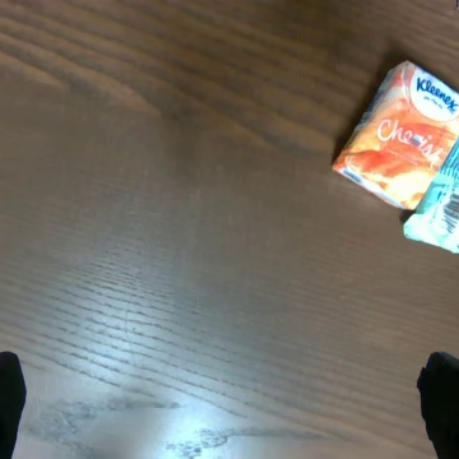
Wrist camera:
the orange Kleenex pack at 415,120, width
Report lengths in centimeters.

5.3 centimeters

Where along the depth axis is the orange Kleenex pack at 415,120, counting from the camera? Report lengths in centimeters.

24.0 centimeters

